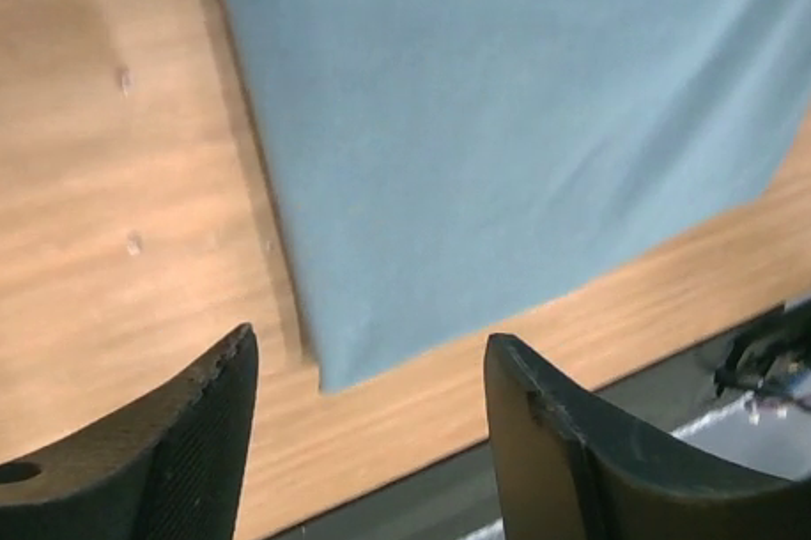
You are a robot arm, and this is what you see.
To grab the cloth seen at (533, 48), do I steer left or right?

Hmm, right.

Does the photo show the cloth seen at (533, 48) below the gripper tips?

No.

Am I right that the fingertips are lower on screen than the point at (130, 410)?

No.

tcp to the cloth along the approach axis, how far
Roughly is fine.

Something like 11 cm.

